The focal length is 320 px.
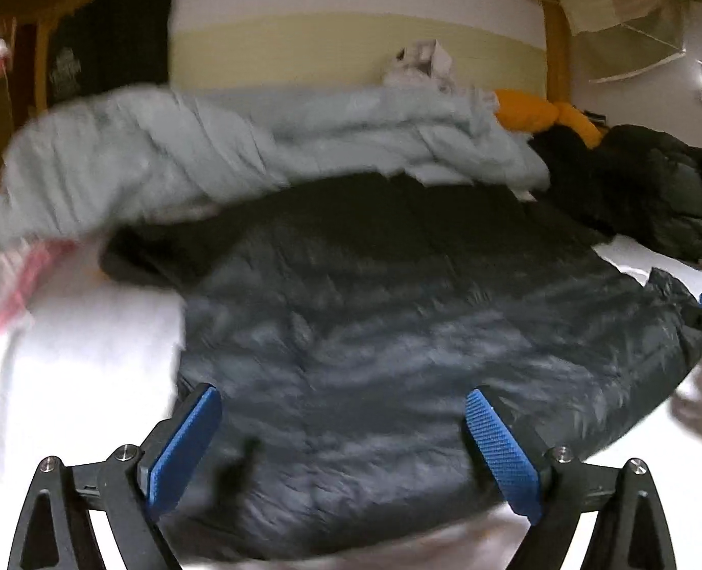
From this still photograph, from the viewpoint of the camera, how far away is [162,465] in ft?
0.203

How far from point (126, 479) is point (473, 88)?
1.180m

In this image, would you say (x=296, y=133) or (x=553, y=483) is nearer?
(x=553, y=483)

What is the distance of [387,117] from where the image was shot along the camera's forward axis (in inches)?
24.77

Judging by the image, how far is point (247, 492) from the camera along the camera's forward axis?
4.65 inches

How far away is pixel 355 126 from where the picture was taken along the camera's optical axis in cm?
63.4

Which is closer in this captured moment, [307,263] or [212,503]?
[212,503]

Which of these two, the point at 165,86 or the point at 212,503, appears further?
the point at 165,86

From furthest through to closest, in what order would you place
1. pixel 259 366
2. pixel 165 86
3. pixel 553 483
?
pixel 165 86
pixel 259 366
pixel 553 483

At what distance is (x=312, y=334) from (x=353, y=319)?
1.56 inches

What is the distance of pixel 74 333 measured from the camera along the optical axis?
251 mm

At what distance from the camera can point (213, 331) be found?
218 millimetres

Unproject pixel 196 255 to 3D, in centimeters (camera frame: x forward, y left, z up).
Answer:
(33.4, 17.9, 3.6)

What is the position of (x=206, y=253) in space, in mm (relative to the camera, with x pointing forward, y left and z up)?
(328, 163, 37)

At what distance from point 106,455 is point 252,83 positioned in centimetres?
103.4

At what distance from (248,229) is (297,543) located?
0.257 meters

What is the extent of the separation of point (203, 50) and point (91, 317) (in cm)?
93.4

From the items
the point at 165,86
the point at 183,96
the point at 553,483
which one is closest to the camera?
the point at 553,483

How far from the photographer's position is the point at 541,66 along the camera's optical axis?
915 mm

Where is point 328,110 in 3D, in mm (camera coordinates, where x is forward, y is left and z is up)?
(614, 46, 385)

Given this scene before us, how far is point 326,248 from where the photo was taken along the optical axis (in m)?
0.319

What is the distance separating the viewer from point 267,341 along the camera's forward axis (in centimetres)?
21.8

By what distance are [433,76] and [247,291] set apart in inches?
34.87
